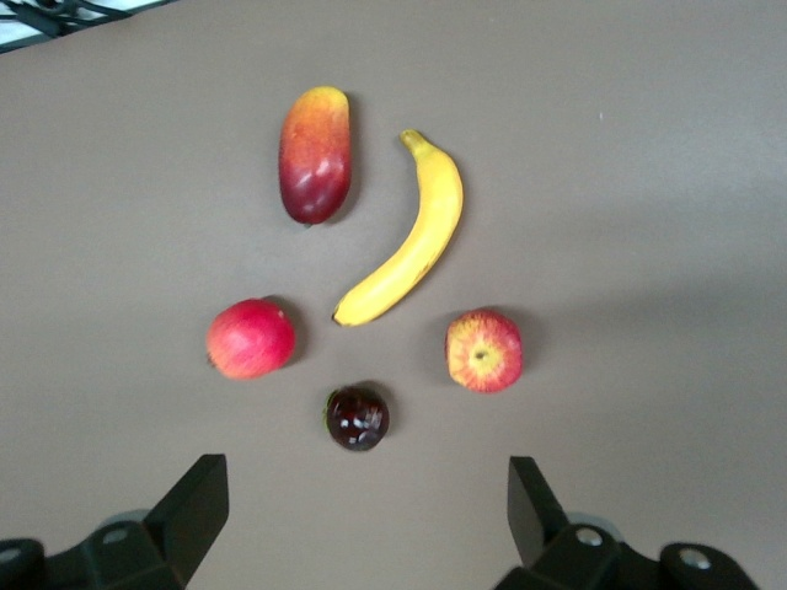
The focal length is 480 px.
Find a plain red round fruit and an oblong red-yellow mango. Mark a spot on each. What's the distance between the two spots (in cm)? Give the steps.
Plain red round fruit: at (252, 338), depth: about 42.9 cm
Oblong red-yellow mango: at (316, 153), depth: about 40.5 cm
Difference across the image: about 17.1 cm
Depth difference = 42.9 - 40.5 = 2.4 cm
Total distance = sqrt(difference across the image^2 + depth difference^2) = sqrt(17.1^2 + 2.4^2) = 17.3 cm
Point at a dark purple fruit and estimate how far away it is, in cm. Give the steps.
Location: (358, 417)
Edge pixels: (357, 387), (357, 451)
Span in the image = 451 - 387 = 64 px
Real span: about 5.9 cm
Distance from the camera = focal length * real span / span in the image = 480 * 5.9 / 64 = 44.2 cm
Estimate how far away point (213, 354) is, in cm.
43.9
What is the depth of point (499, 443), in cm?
47.1
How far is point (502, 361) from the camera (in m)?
0.40
